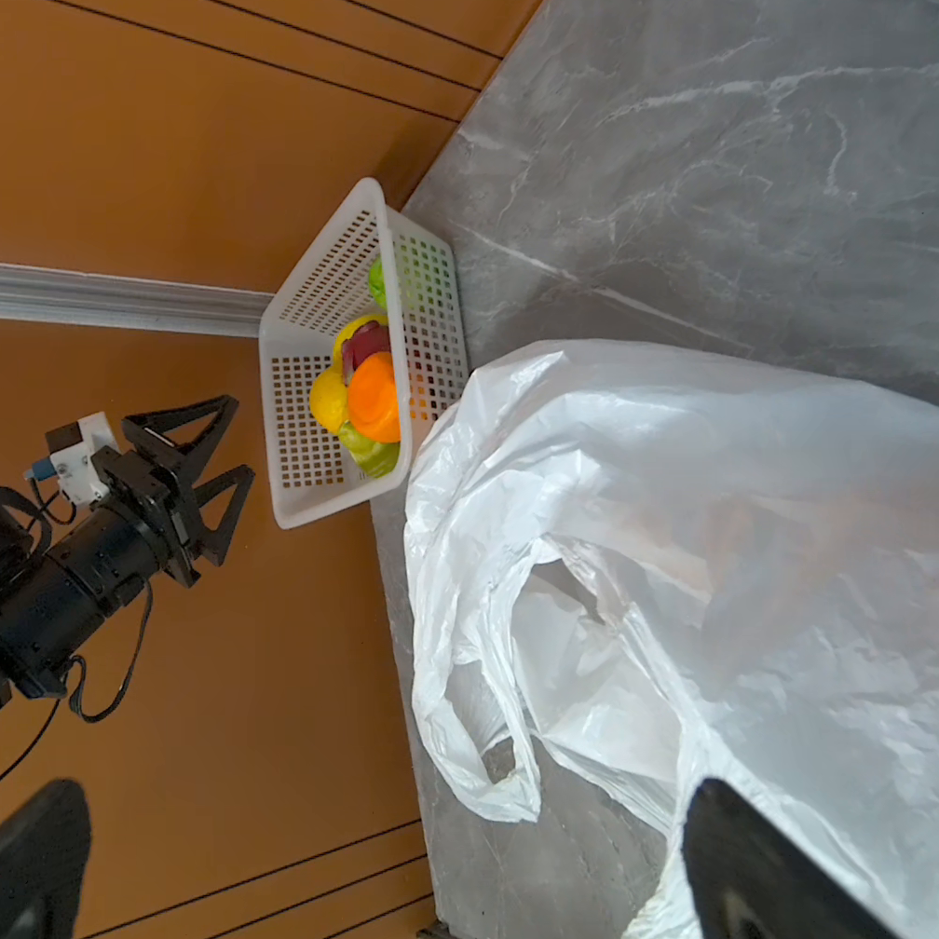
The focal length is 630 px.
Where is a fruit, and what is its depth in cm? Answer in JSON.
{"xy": [370, 387], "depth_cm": 55.1}
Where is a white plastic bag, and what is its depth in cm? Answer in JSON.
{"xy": [885, 627], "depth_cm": 19.8}
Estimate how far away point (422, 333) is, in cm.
55.2
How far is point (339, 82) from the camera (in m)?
0.578
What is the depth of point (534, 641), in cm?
38.7
